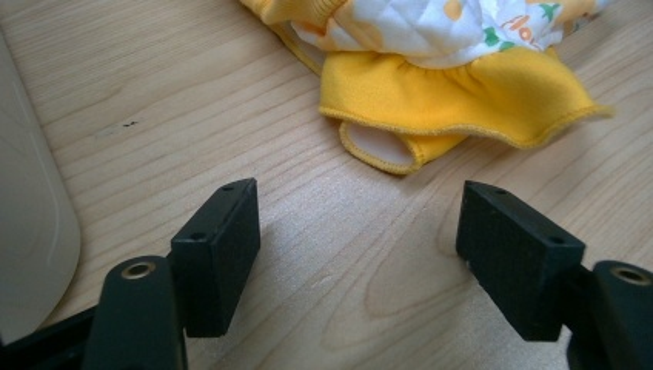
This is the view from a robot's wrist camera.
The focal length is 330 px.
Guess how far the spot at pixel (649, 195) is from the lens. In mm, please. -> Somewhere near 115 mm.
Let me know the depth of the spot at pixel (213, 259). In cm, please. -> Looks like 6.3 cm.
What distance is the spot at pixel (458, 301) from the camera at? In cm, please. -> Its depth is about 9.8 cm.
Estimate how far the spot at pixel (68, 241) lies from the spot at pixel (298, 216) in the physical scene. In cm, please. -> About 6.8 cm apart.
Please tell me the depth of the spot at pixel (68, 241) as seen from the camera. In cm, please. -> About 9.7 cm.
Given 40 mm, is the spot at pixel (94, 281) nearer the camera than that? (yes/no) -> No
